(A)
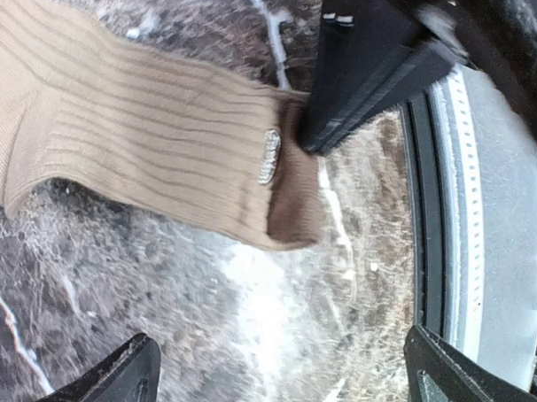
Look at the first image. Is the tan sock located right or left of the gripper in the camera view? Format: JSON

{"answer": "left"}

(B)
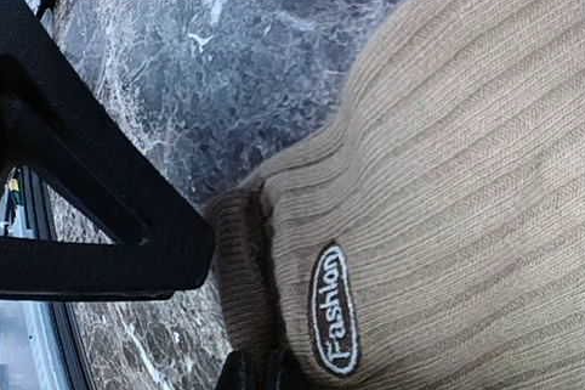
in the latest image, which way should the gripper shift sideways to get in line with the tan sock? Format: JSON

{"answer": "right"}

